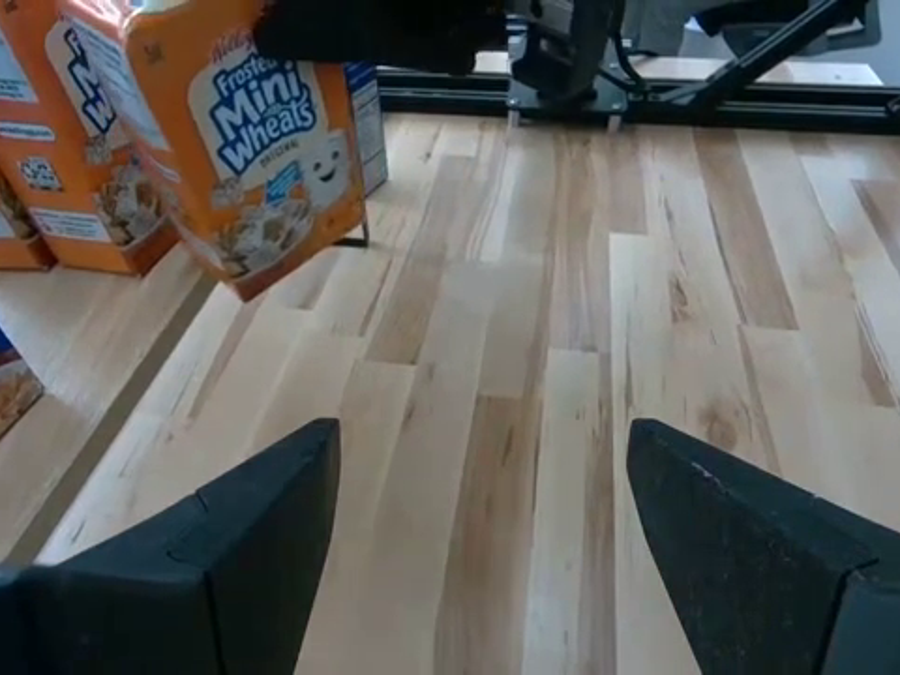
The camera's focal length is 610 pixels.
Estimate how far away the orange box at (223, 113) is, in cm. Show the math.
Real size ≈ 6.8 cm
Edge pixels: (146, 155), (316, 64)
Apparent size = √((316 - 146)² + (155 - 64)²) = 193 px
Distance from the camera = focal length · real size / apparent size = 610 · 6.8 / 193 = 21.5 cm
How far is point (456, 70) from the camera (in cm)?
23.5
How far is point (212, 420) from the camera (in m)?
0.40
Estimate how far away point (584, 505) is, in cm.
34.5
